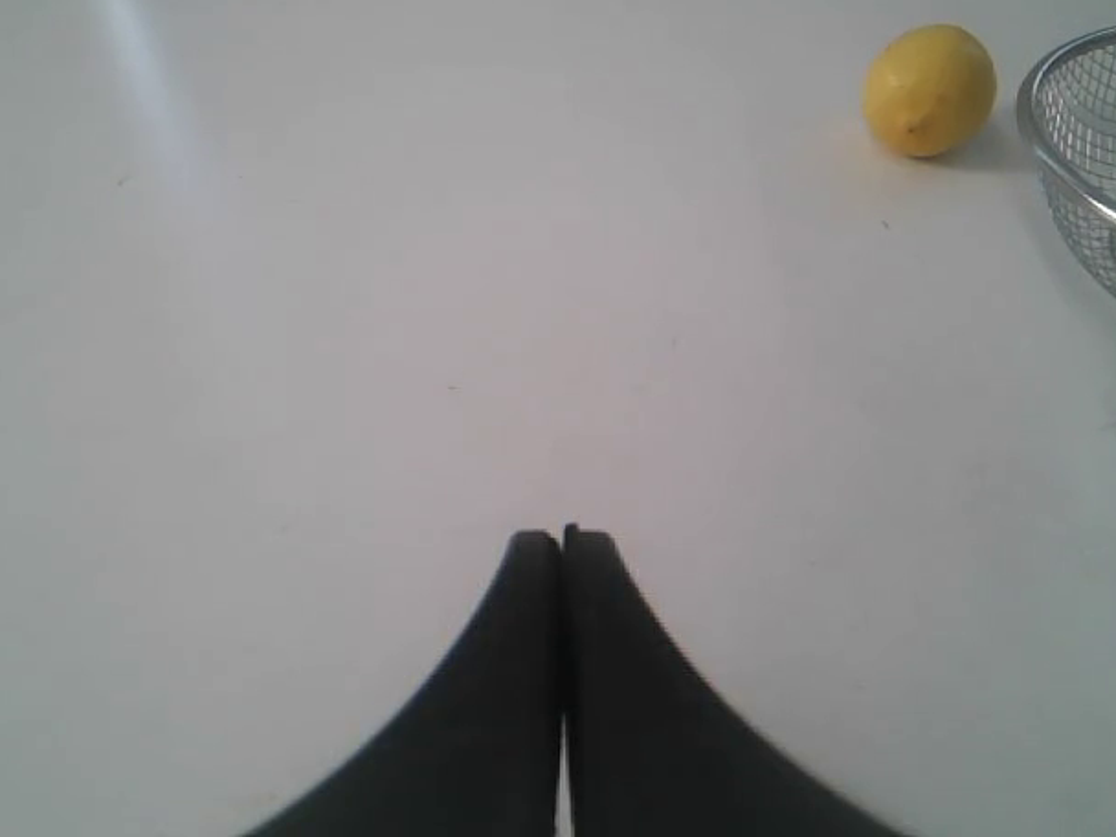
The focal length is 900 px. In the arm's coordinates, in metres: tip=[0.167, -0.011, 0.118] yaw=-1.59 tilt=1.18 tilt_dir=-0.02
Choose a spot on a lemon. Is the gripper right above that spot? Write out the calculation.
Lemon: at (931, 89)
Where the gripper would land: below the picture
Offset right in the picture ≈ 0.155 m
Offset up in the picture ≈ 0.279 m
Picture right, in the arm's axes = (cos(yaw), sin(yaw)) = (cos(-1.59), sin(-1.59)) = (-0.019, -1.000)
Picture up, in the arm's axes = (-sin(yaw), cos(yaw)) = (1.000, -0.019)
Move = offset right × picture right + offset up × picture up = 0.155 × (-0.019, -1.000) + 0.279 × (1.000, -0.019) = (0.276, -0.160) m
Goal = tip + move = (0.167, -0.011) + (0.276, -0.160) = (0.443, -0.171) m
Distance to move = √(0.276² + (-0.160)²) = 0.319 m
Lined up (within 0.02 m)? 0.319 ≥ 0.02, so no
